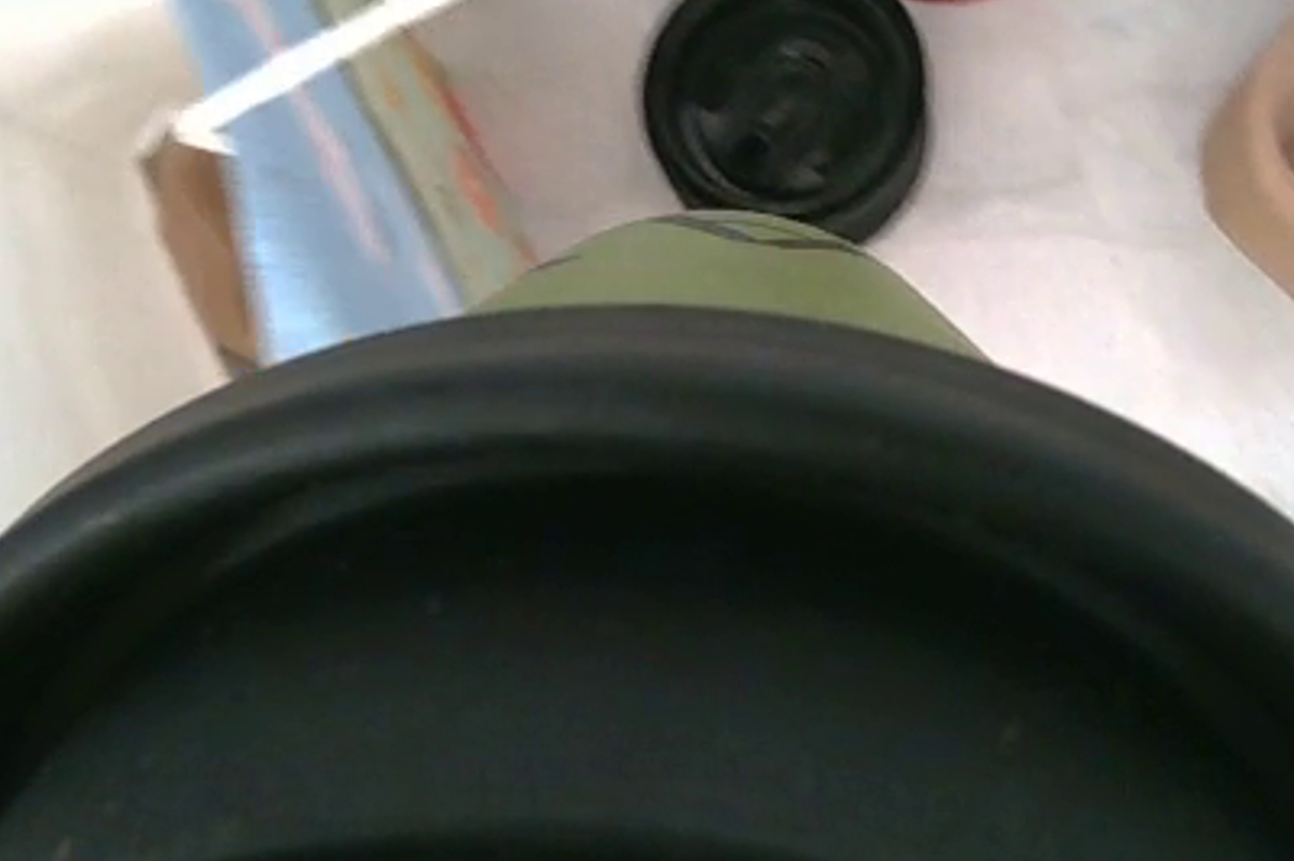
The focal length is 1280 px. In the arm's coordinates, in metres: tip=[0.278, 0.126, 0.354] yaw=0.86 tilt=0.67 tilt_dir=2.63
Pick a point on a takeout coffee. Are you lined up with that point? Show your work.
Takeout coffee: at (700, 710)
Going straight down, the gripper lands at: (623, 801)
Offset right in the image ≈ 0.010 m
Offset up in the image ≈ 0.011 m
Image right, in the arm's axes = (cos(yaw), sin(yaw)) = (cos(0.86), sin(0.86)) = (0.652, 0.758)
Image up, in the arm's axes = (-sin(yaw), cos(yaw)) = (-0.758, 0.652)
Move = offset right × image right + offset up × image up = 0.010 × (0.652, 0.758) + 0.011 × (-0.758, 0.652) = (-0.002, 0.015) m
Goal = tip + move = (0.278, 0.126) + (-0.002, 0.015) = (0.276, 0.141) m
Distance to move = √((-0.002)² + 0.015²) = 0.015 m
Lined up (within 0.02 m)? 0.015 < 0.02, so yes
